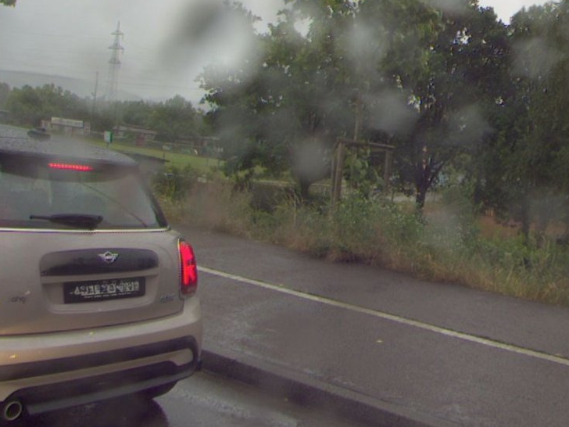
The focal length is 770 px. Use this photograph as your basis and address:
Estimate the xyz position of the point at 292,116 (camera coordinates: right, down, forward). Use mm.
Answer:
(565, -5391, 44664)

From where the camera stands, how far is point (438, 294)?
26.6 ft

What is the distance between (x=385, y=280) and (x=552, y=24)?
2610 cm

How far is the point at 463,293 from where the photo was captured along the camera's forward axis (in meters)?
8.30

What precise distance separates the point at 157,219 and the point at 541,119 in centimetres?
3471

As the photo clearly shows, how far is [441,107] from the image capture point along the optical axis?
41.4 metres

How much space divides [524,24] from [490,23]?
1.80 meters

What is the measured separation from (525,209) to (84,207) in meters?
36.0

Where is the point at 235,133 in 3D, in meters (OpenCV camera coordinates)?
(-2.54, -4.24, 42.91)

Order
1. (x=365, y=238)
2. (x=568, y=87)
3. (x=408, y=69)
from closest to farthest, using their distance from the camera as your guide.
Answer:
(x=365, y=238), (x=408, y=69), (x=568, y=87)

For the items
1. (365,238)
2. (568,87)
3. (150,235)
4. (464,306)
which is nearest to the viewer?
(150,235)

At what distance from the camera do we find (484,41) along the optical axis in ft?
141

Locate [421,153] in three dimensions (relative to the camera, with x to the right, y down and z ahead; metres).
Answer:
(7.68, -3.18, 42.14)

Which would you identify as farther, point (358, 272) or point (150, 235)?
point (358, 272)

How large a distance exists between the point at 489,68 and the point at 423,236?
3244 centimetres

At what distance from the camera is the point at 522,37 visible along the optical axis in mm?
38073

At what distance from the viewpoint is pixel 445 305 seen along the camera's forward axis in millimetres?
7481

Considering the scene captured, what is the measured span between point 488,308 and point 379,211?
265cm

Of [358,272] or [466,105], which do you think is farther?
[466,105]

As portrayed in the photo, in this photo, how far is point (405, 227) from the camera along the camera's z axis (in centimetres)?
978

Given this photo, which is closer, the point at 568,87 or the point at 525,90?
the point at 568,87

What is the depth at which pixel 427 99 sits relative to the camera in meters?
40.7

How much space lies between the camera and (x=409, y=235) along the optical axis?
32.2 ft
